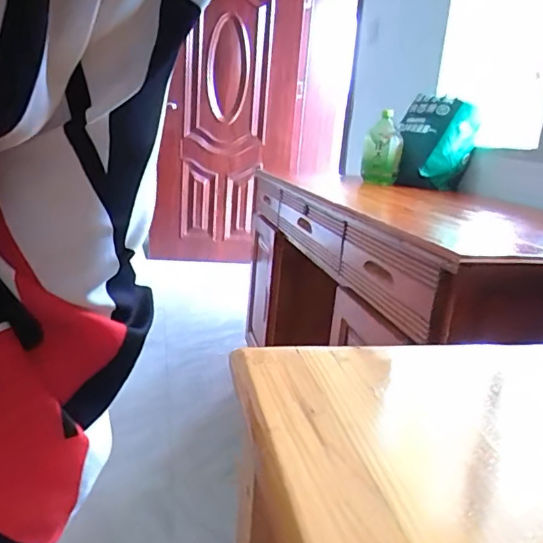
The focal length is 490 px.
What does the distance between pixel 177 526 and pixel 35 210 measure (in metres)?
1.070

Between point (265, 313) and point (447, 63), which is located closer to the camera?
point (265, 313)

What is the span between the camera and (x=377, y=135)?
1.368m

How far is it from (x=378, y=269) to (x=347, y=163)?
1.491 metres

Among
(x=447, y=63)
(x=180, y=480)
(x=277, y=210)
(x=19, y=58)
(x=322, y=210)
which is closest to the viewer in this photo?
(x=19, y=58)

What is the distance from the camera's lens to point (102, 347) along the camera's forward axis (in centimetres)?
25.4

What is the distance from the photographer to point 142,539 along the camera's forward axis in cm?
106.0

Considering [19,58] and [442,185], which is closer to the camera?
[19,58]

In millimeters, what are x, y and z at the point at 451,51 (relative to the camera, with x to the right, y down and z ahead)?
(706, -863, 1940)

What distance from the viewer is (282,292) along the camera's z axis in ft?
4.530

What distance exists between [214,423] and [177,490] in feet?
0.807

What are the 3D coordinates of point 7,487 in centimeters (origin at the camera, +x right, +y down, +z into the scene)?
(-12.3, 10.0, 22.9)

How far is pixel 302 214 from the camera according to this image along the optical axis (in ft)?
3.620

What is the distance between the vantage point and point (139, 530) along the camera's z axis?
1079mm

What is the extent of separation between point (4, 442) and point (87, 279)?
85 mm

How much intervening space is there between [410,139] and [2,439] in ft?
4.471

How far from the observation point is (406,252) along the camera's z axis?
65.9cm

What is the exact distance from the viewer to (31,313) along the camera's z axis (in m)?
0.240

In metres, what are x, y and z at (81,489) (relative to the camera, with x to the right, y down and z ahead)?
(-0.097, 0.111, 0.251)

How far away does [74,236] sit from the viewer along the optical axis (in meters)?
0.229

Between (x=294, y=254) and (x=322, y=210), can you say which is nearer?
(x=322, y=210)

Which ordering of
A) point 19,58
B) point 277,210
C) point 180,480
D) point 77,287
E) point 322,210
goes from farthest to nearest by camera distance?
point 277,210, point 180,480, point 322,210, point 77,287, point 19,58

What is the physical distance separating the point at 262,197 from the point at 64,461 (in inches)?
50.90
